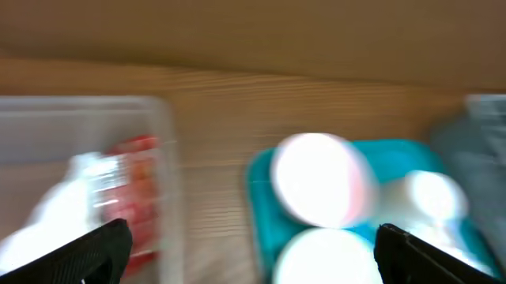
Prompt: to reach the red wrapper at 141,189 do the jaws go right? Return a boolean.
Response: False

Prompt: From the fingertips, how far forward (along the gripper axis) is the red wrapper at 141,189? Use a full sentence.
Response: Along the tool axis, the red wrapper at 141,189 sits beyond the tool tip by 14.9 centimeters.

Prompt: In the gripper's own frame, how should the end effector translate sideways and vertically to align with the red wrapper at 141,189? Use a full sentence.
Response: To center the red wrapper at 141,189 on the tool axis, the gripper moves 11.7 centimeters to the left and 9.1 centimeters down.

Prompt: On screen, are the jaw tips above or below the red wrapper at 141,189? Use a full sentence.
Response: The jaw tips appear below the red wrapper at 141,189 in the image.

